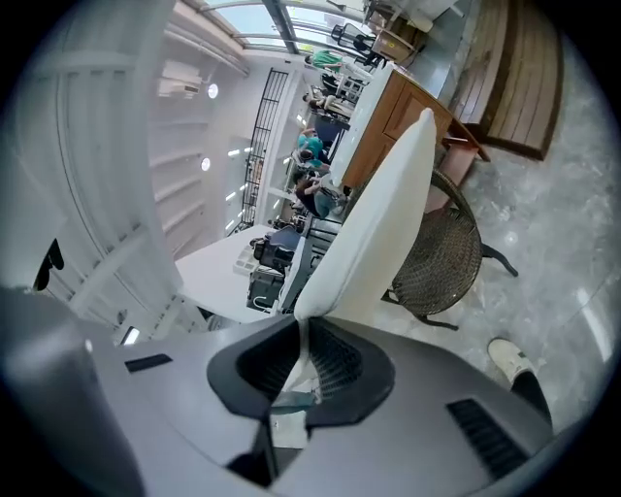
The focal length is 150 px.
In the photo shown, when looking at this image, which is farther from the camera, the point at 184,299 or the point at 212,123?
the point at 212,123

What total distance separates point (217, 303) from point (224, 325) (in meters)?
2.854

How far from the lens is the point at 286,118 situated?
192.94 inches

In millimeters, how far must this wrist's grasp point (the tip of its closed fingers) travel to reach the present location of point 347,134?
1007

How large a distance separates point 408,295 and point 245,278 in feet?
13.343

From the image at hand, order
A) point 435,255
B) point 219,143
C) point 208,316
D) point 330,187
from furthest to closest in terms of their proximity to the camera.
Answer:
point 219,143
point 208,316
point 330,187
point 435,255

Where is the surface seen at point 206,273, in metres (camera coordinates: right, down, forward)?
(-2.716, 0.720, 3.333)

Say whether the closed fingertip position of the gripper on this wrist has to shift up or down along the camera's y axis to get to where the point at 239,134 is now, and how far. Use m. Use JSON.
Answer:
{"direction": "up", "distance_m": 4.948}

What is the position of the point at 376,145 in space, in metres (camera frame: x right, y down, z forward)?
(0.294, -0.442, 0.533)

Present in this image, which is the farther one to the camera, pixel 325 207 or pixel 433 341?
pixel 325 207

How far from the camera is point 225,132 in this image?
4830mm

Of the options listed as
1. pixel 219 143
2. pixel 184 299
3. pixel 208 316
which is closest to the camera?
pixel 184 299

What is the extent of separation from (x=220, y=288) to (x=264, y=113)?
22.306 feet

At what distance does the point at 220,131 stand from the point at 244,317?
7.131m

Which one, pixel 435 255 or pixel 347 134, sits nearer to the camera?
pixel 435 255

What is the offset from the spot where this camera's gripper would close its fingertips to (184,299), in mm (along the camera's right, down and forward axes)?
(-2842, 1171, 2513)

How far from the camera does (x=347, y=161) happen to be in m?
0.602

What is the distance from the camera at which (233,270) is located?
12.838ft

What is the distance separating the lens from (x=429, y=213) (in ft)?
1.643

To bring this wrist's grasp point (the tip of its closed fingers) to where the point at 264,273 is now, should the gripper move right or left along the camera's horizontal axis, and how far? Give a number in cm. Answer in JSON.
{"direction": "left", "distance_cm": 92.2}

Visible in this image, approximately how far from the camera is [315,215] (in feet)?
6.937

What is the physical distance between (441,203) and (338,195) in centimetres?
158.7

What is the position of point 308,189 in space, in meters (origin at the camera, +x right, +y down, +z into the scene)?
(-0.024, -0.769, 1.925)

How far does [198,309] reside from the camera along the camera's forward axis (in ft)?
11.357

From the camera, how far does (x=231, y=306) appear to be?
2.900m

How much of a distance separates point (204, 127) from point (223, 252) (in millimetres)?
5357

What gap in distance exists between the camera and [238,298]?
3162mm
